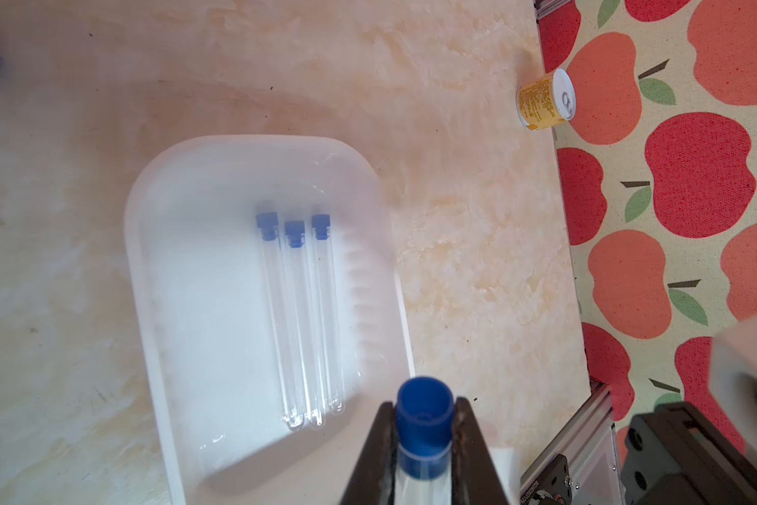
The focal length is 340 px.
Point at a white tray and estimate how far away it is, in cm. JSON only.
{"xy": [162, 252], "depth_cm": 22.7}
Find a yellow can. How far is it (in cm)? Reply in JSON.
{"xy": [546, 99], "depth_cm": 51.8}
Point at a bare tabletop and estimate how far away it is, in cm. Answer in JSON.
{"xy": [304, 29], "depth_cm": 31.6}
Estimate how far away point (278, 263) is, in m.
0.276
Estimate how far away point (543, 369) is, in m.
0.528
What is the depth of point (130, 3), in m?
0.232
